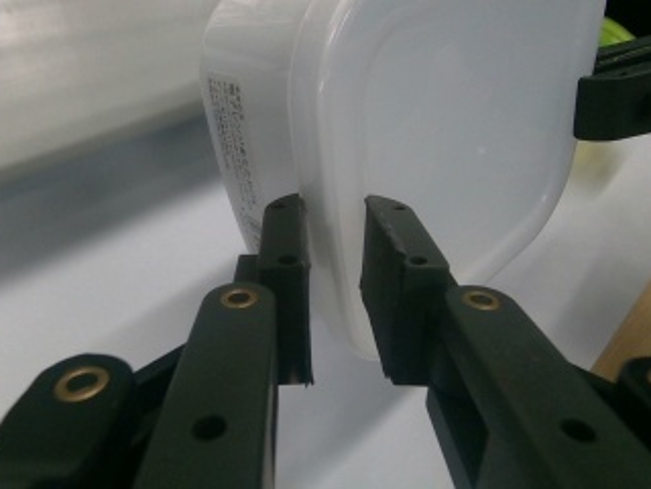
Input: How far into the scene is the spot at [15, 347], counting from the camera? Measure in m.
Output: 0.158 m or so.
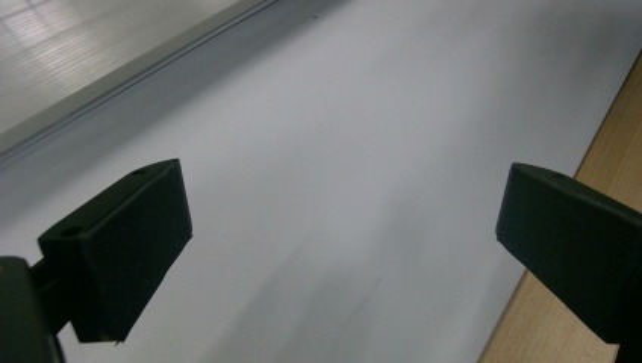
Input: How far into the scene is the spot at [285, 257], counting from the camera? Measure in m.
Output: 0.143 m or so.
